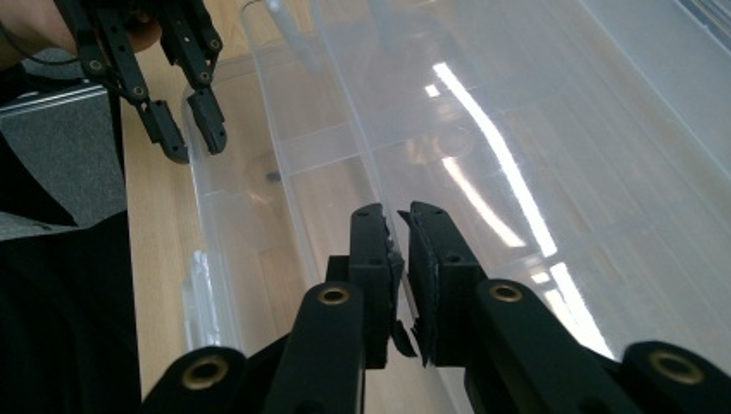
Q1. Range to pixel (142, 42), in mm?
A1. Somewhere near 250 millimeters.

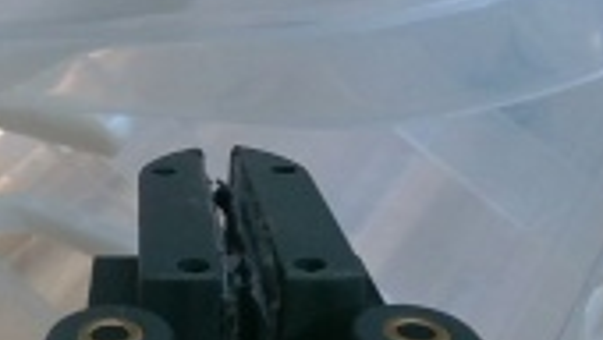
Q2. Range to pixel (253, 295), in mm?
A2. Somewhere near 94 millimeters.

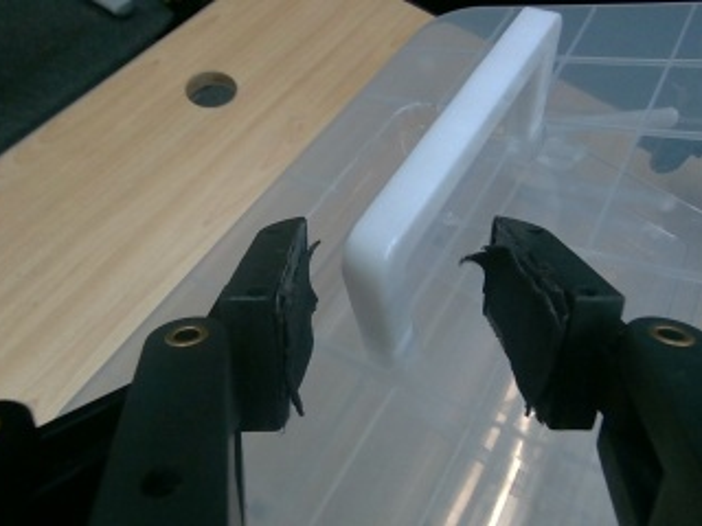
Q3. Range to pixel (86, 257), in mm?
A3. Somewhere near 380 millimeters.

